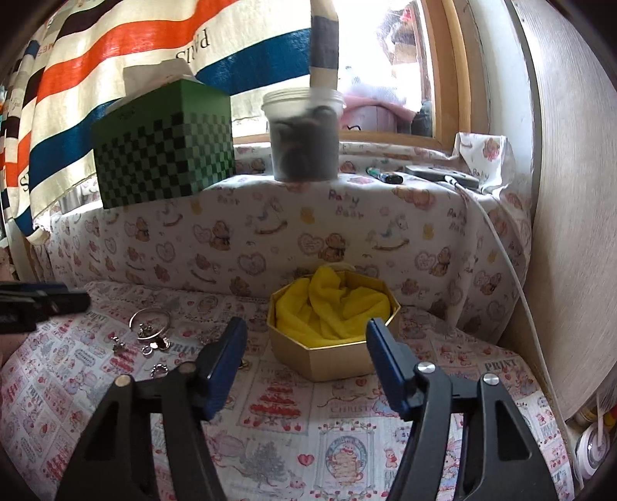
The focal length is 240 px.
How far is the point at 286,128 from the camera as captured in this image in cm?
21.9

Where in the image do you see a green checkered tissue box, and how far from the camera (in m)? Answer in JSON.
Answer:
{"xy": [164, 162], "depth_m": 0.204}

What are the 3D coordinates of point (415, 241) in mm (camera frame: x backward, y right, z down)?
(-231, 114, -20)

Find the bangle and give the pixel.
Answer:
[149,322]

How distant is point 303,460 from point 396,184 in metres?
0.261

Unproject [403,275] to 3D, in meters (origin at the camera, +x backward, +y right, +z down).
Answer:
(-0.258, 0.111, 0.018)

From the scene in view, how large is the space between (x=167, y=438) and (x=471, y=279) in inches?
12.65

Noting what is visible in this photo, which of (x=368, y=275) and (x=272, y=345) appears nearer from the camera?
(x=272, y=345)

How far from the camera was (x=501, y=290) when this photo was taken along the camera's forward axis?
24.4 centimetres

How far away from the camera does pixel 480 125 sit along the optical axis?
25.0cm

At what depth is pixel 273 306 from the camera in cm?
22.4

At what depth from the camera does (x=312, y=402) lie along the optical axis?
0.160 meters

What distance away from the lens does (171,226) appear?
26.5cm

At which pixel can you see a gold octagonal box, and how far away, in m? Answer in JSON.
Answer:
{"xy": [334, 349], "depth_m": 0.161}

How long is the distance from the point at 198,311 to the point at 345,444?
22.6 cm

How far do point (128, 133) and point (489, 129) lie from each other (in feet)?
1.658

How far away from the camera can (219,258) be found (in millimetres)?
276

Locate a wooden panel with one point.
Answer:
(571, 193)

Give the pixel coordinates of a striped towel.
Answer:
(116, 58)

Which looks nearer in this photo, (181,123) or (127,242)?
(181,123)

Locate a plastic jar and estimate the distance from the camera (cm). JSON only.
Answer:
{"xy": [303, 135], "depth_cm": 22.0}

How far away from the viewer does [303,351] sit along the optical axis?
0.544 feet
